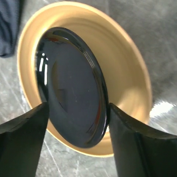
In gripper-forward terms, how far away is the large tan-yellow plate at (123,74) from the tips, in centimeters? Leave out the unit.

3.3

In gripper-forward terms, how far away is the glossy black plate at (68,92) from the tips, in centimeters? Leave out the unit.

2.1

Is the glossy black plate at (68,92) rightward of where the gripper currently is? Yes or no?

No

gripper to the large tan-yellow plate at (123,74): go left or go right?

right

